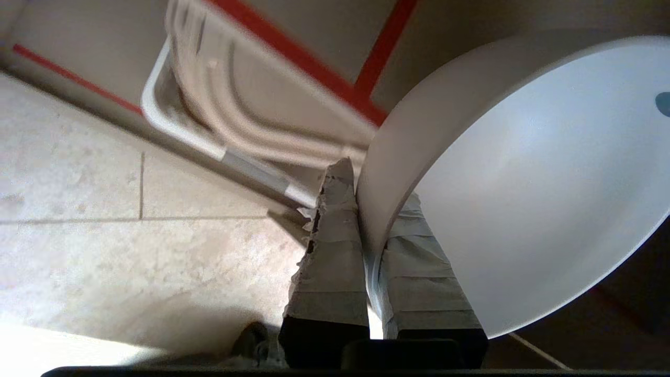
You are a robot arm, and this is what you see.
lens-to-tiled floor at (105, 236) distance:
54.5 cm.
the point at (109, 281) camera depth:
56.4 cm.
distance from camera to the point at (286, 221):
54.8 cm.
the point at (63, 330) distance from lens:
54.8 cm.
